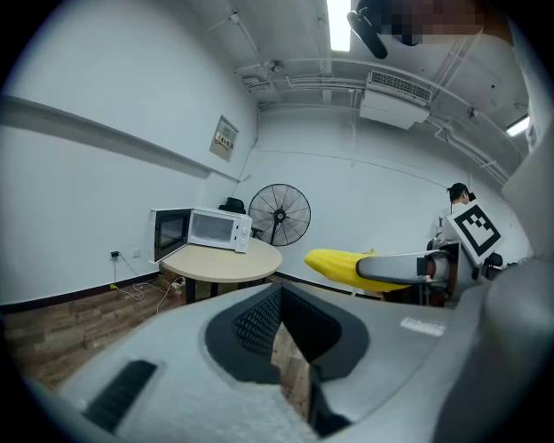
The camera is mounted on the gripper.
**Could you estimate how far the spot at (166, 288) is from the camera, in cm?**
approx. 117.6 centimeters

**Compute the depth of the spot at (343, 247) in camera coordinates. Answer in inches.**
approx. 73.7 inches

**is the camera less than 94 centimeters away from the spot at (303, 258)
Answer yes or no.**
no

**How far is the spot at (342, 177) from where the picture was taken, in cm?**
approx. 185.0 centimeters

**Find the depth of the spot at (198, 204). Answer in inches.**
approx. 67.8 inches

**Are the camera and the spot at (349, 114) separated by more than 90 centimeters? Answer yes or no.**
yes

